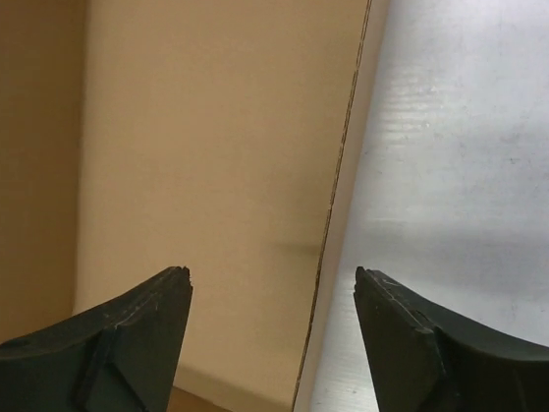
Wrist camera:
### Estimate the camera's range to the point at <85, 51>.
233mm

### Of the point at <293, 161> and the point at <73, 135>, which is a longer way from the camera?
The point at <73, 135>

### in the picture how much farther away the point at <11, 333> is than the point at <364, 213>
39mm

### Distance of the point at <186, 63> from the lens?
212mm

